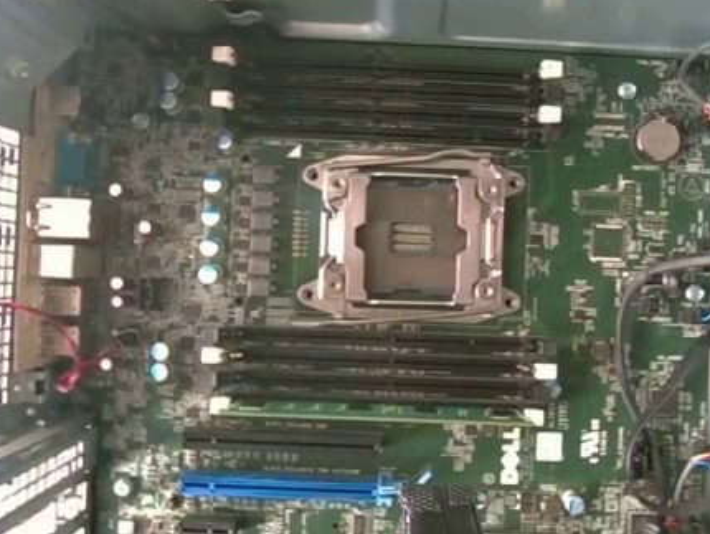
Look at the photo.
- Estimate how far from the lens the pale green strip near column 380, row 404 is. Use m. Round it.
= 0.30
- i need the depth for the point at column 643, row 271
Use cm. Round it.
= 28
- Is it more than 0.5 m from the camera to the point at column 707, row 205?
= nope
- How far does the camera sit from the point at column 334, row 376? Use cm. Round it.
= 31
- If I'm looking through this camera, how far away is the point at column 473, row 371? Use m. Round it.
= 0.30
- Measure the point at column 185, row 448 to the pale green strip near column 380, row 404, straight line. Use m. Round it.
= 0.09
